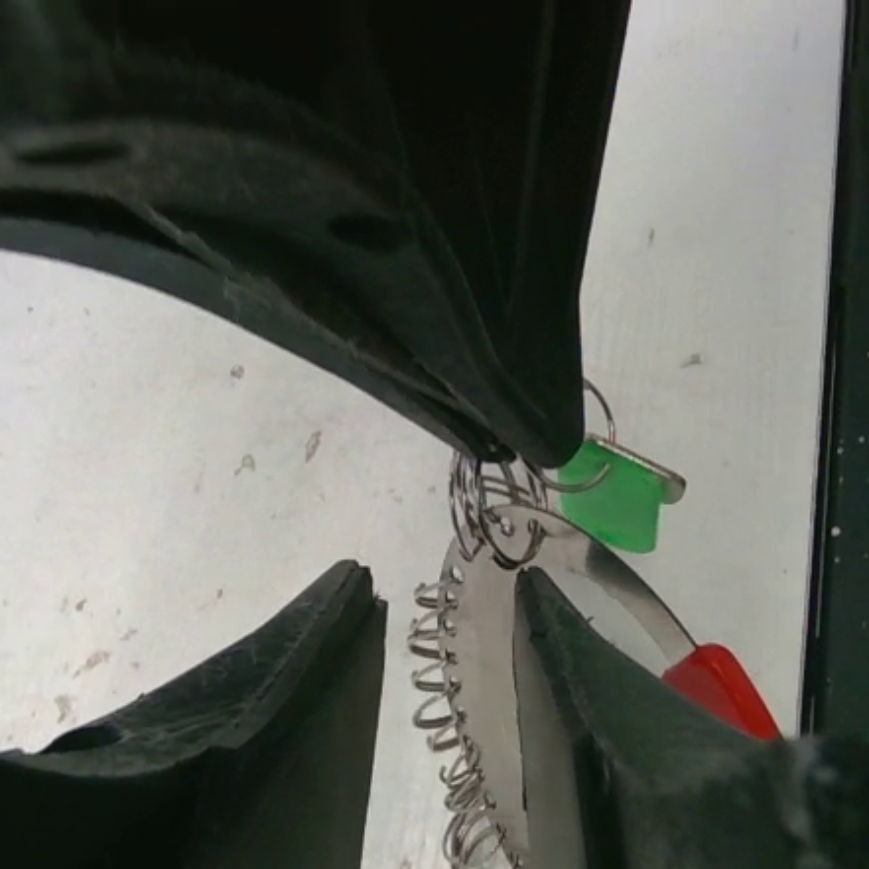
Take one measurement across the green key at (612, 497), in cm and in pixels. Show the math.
True size ~ 1.7 cm
Opposite edges: (593, 537), (634, 454)
Size in pixels = sqrt((634 - 593)**2 + (537 - 454)**2) = 93 px
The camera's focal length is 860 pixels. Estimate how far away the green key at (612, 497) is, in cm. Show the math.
Depth = focal length * true size / size in pixels = 860 * 1.7 / 93 = 15.7 cm
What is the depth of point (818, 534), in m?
0.23
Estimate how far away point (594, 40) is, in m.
0.12
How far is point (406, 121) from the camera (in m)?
0.09
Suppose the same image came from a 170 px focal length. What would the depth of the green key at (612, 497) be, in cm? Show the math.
Depth = focal length * true size / size in pixels = 170 * 1.7 / 93 = 3.1 cm
